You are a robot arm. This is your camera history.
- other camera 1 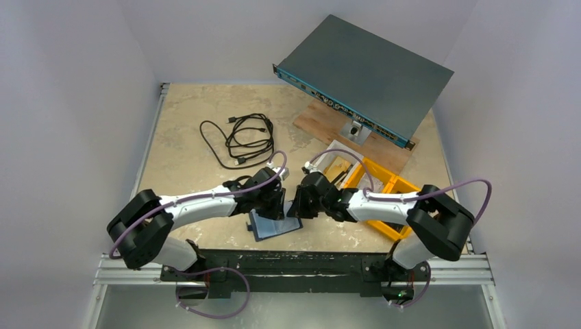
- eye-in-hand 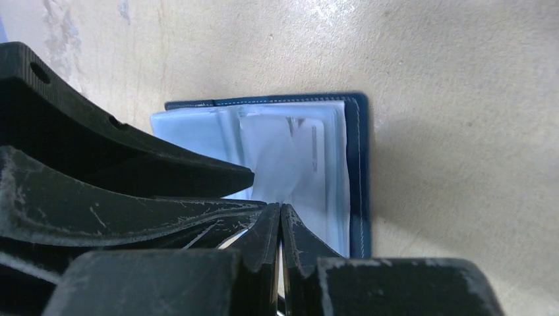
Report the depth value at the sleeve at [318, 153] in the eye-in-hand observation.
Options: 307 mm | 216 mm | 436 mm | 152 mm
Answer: 152 mm
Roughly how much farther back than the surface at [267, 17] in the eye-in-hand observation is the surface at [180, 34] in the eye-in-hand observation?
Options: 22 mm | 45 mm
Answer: 45 mm
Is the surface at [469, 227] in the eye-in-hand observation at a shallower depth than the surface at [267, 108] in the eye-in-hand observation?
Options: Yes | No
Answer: Yes
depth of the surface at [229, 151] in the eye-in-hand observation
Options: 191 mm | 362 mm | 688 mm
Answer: 191 mm
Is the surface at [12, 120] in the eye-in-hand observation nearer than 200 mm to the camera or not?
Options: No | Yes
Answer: Yes
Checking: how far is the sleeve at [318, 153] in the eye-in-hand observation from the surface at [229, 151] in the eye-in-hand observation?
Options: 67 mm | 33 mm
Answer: 67 mm
